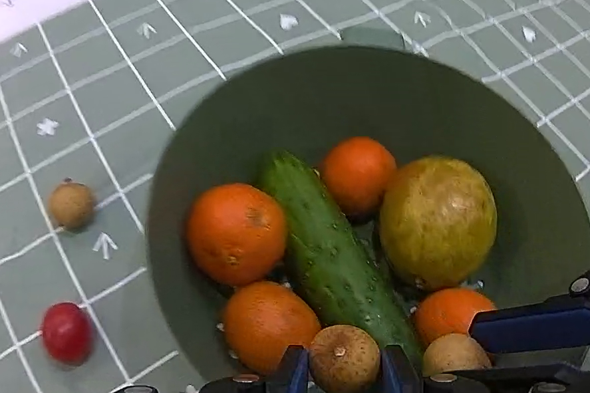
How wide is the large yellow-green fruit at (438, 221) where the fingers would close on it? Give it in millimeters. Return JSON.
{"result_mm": 58}
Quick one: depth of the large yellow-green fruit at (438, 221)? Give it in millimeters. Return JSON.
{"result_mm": 221}
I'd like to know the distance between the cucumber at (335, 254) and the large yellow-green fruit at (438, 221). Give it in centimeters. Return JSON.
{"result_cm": 4.8}
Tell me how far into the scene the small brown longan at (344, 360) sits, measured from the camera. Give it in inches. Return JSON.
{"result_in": 6.0}
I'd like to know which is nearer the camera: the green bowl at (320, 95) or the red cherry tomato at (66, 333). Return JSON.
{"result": "red cherry tomato"}
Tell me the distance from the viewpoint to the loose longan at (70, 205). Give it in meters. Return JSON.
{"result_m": 0.231}
